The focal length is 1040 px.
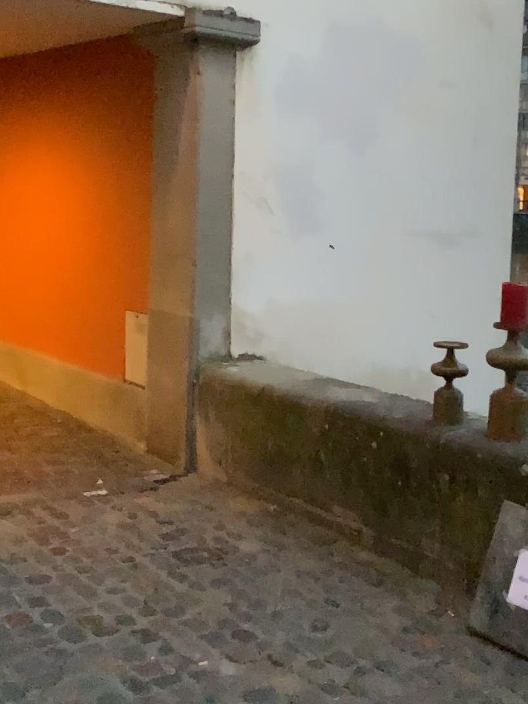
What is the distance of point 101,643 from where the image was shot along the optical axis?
11.0ft

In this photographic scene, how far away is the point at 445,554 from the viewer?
12.9 feet

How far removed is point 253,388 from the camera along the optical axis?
4.83m

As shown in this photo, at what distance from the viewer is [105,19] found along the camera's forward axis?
4.69 m

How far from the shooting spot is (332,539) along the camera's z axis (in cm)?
438

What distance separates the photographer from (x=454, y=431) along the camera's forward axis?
388cm

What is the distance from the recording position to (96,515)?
4574mm

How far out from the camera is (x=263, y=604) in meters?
3.72
